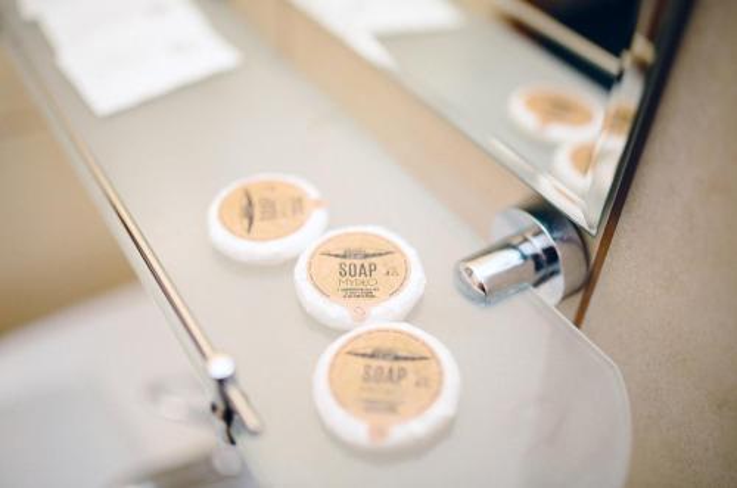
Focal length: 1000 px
camera proximity the brown paper label at pixel 385,379 vs the point at 310,114:
The brown paper label at pixel 385,379
foreground pick, the metal fixture at pixel 526,257 vs the point at 727,251:
The point at 727,251
the round soap disc at pixel 386,387 depth estimate:
31 cm
depth at the point at 506,358:
33 cm
depth at the point at 339,403:
31 cm
